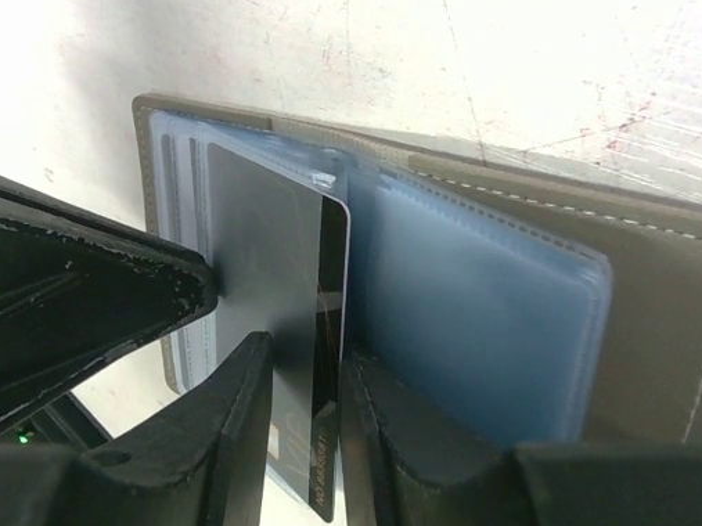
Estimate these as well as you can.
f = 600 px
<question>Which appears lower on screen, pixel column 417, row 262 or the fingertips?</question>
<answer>the fingertips</answer>
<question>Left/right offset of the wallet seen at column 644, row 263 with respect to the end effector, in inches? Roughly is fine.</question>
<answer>right by 2</answer>
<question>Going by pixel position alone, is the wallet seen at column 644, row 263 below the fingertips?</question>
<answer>no</answer>
